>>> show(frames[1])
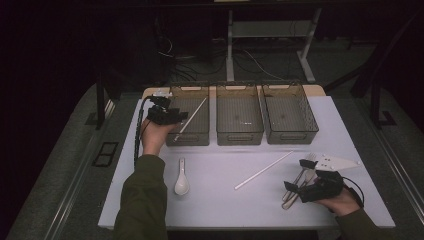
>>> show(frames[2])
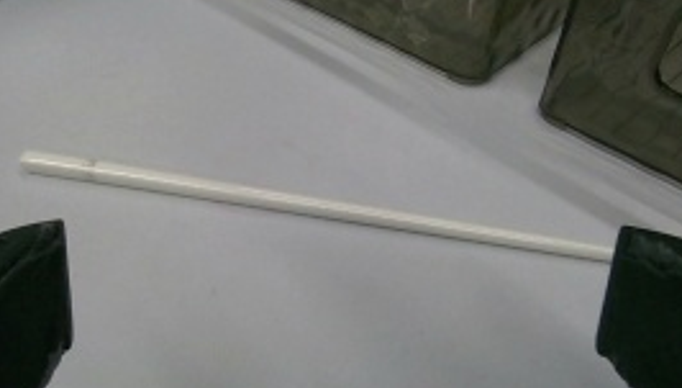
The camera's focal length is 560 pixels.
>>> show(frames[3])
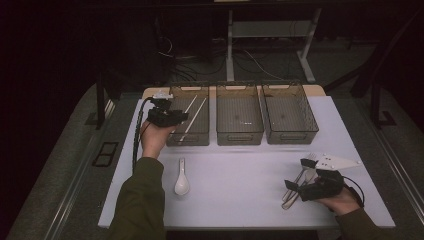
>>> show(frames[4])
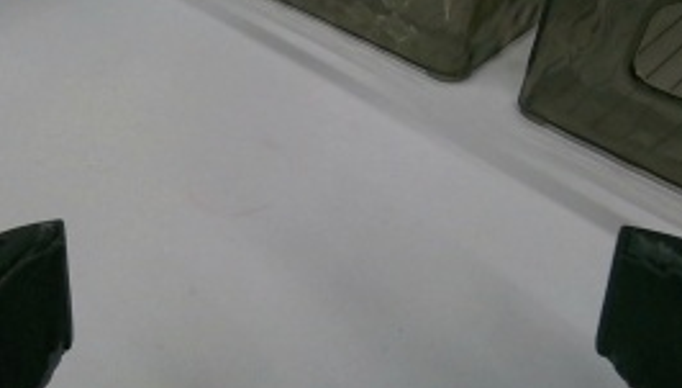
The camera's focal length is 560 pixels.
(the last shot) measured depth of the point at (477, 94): 23.5 cm
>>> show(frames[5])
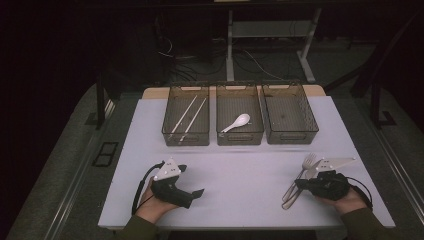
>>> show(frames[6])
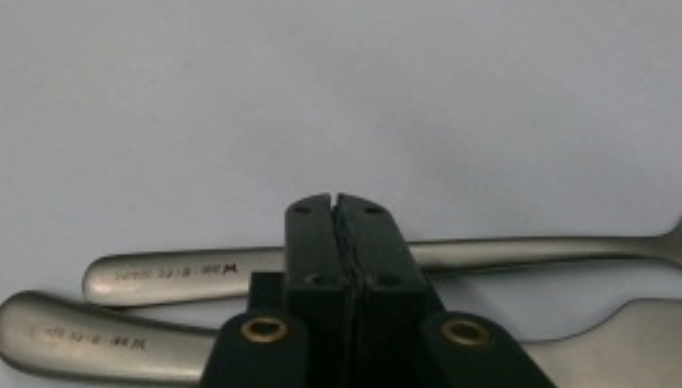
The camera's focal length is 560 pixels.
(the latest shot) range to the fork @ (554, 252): 12.3 cm
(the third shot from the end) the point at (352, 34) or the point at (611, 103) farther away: The point at (352, 34)
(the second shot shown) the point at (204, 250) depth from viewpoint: 18.2 cm
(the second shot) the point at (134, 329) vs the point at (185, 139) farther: The point at (185, 139)
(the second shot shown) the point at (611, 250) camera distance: 18.0 cm
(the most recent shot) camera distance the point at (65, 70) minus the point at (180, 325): 4.2 cm
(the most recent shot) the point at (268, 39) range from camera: 16.0 cm
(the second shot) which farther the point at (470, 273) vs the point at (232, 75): The point at (232, 75)
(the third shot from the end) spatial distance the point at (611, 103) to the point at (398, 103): 7.5 cm
